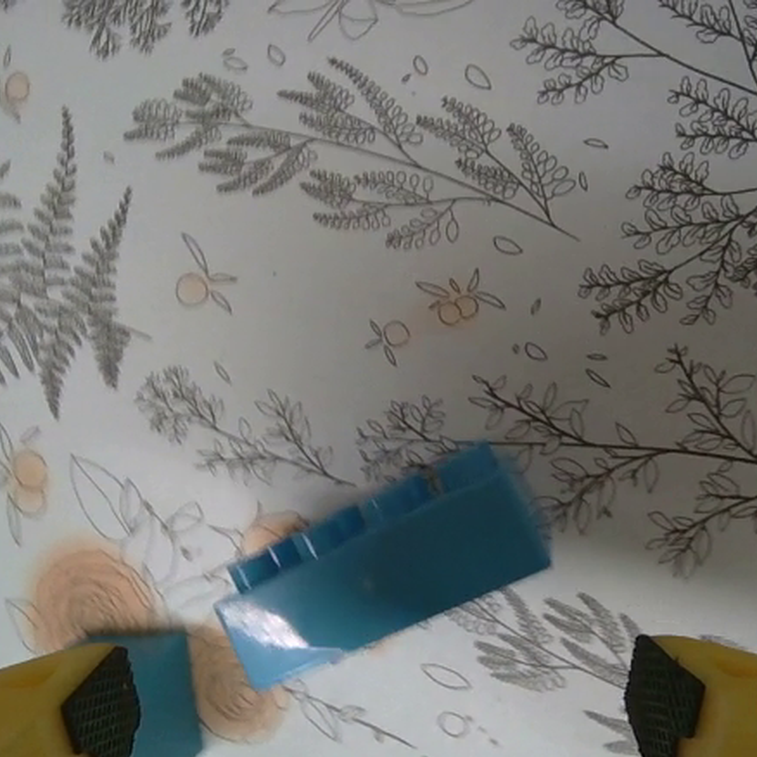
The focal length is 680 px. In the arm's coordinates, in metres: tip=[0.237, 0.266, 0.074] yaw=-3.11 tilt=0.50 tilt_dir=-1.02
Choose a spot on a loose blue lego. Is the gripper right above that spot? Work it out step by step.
Loose blue lego: pixel (394, 560)
Going straight down, the gripper lands at: (422, 609)
Error right in the picture ~ -0.005 m
Error up in the picture ~ 0.008 m
Picture right, in the arm's axes = (cos(yaw), sin(yaw)) = (cos(-3.11), sin(-3.11)) = (-1.000, -0.032)
Picture up, in the arm's axes = (-sin(yaw), cos(yaw)) = (0.032, -1.000)
Move = error right * picture right + error up * picture up = -0.005 * (-1.000, -0.032) + 0.008 * (0.032, -1.000) = (0.005, -0.008) m
New position = tip + move = (0.237, 0.266) + (0.005, -0.008) = (0.242, 0.258) m
Distance to move = sqrt(0.005**2 + (-0.008)**2) = 0.009 m
Lined up (within 0.02 m)? 0.009 < 0.02, so yes
